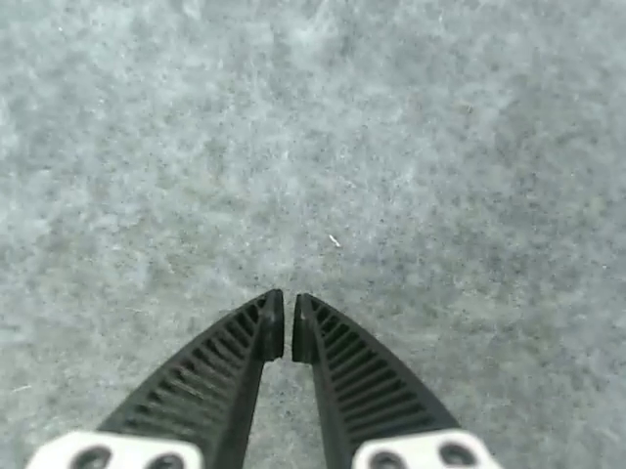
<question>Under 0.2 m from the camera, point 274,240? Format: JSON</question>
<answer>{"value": true}</answer>
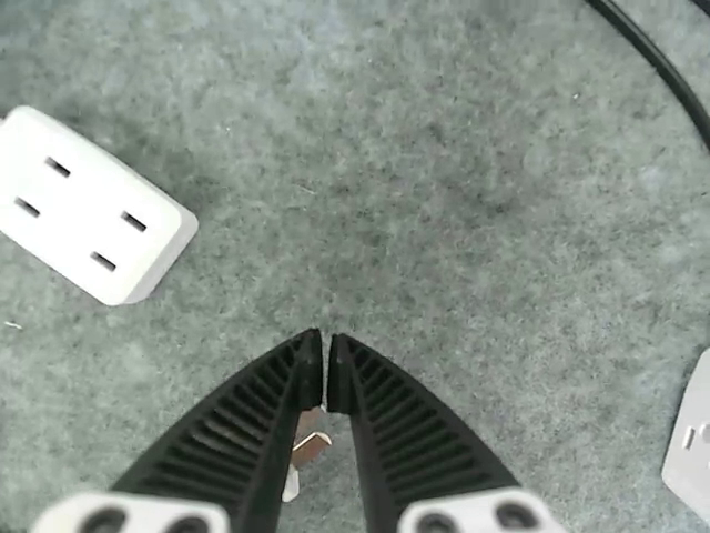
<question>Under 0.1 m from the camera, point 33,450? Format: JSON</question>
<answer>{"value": false}</answer>
